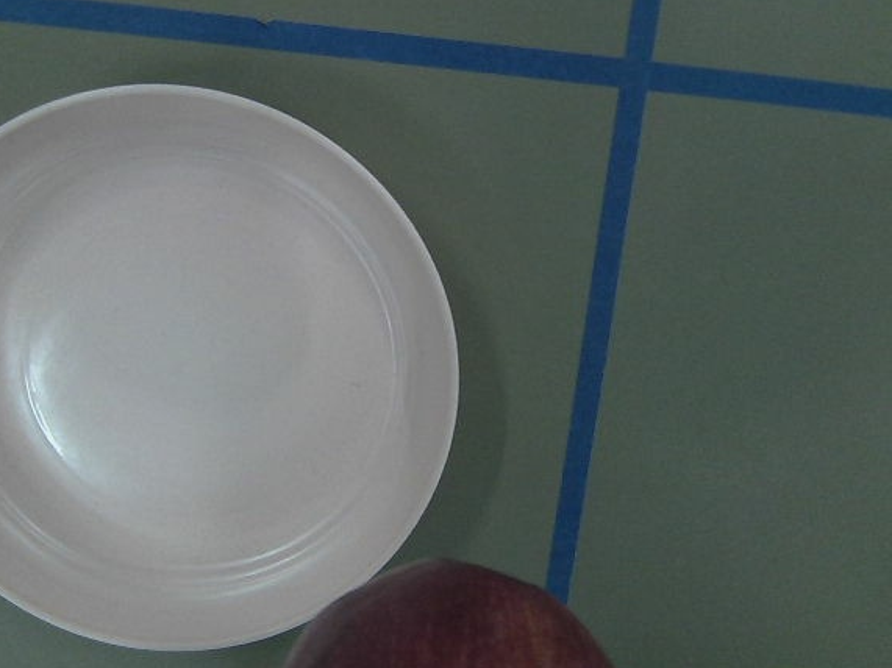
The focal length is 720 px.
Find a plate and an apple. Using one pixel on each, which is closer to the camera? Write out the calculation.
Plate: pixel (175, 353), depth ≈ 27.7 cm
Apple: pixel (431, 621), depth ≈ 16.1 cm
Compare the depths: 16.1 < 27.7
Closer: apple
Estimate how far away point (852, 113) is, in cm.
27.1
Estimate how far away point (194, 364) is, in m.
0.28
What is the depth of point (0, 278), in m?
0.27
